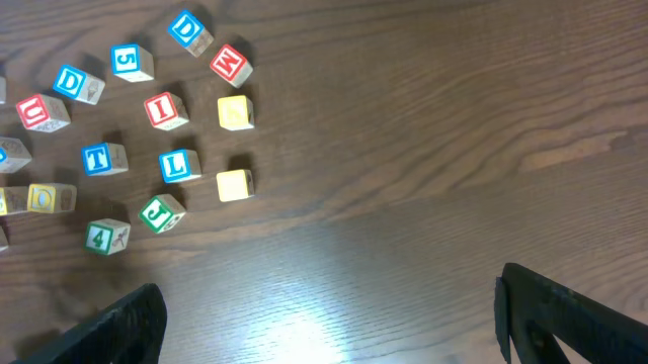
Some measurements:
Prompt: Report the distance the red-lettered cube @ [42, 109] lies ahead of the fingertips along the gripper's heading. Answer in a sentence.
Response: In the gripper's forward direction, the gap from the tips to the red-lettered cube @ [42, 109] measures 280 mm.

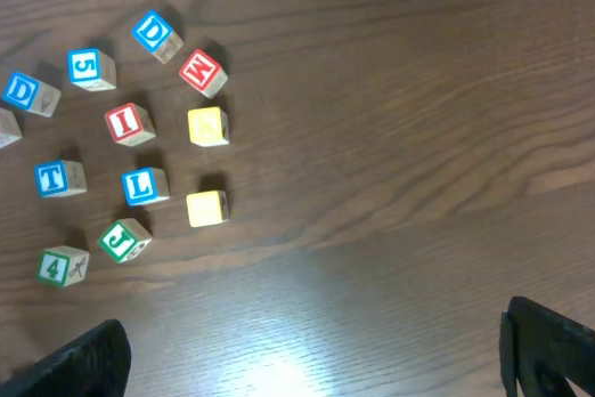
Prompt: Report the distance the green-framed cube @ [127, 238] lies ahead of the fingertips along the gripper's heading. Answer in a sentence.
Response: In the gripper's forward direction, the gap from the tips to the green-framed cube @ [127, 238] measures 232 mm.

